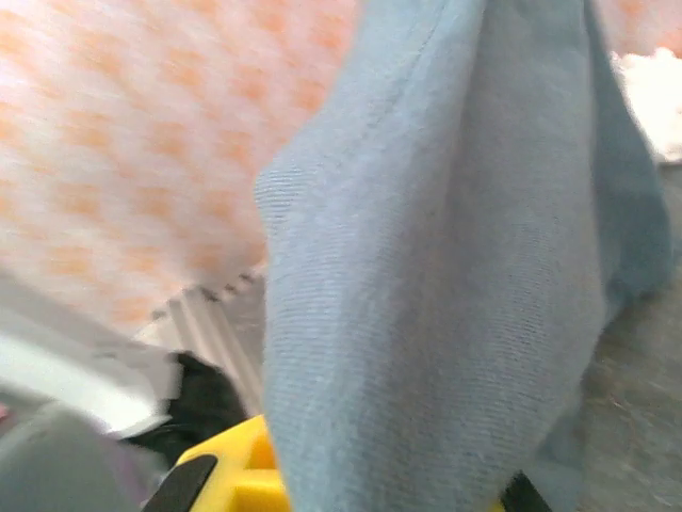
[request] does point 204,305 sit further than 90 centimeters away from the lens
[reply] No.
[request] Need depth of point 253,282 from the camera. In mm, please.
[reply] 651 millimeters.
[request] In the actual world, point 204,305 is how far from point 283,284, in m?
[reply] 0.629 meters.
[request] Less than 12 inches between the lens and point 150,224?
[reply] No.
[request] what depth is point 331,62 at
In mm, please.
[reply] 648 millimeters.
